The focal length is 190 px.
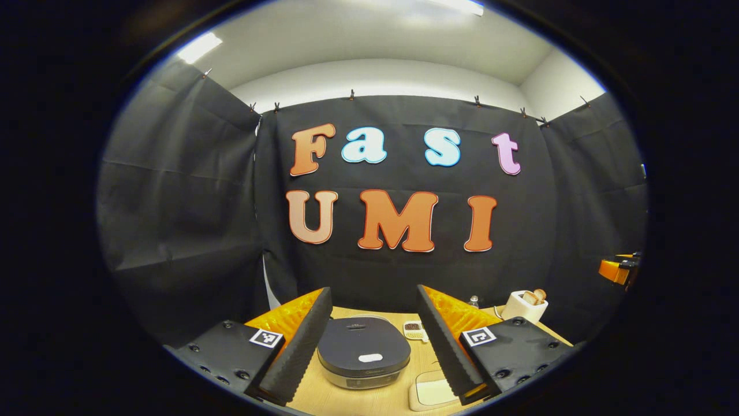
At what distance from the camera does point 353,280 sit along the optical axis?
0.905m

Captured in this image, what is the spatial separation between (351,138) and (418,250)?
2.395 ft

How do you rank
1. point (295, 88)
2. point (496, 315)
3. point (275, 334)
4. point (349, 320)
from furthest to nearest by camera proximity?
point (295, 88)
point (496, 315)
point (349, 320)
point (275, 334)

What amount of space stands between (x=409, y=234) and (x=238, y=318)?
3.672ft

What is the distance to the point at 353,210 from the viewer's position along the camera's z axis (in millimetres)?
896

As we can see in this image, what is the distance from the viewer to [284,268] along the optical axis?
3.456ft

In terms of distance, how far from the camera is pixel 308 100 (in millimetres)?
971

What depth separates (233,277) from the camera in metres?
0.731

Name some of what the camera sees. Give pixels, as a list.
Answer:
- wooden table [398, 398]

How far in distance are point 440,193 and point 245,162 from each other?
1.125 m

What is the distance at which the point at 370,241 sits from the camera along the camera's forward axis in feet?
2.877

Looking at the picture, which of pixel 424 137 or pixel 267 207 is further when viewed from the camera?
pixel 267 207

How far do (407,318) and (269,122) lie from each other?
158.7 centimetres

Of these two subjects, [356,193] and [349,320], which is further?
[356,193]

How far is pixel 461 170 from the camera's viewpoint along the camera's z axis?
2.688 ft

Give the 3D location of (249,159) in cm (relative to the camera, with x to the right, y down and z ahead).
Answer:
(-75.7, -36.8, 94.0)

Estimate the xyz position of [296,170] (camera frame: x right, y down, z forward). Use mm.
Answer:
(-415, -261, 965)

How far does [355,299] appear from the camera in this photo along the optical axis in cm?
90.9
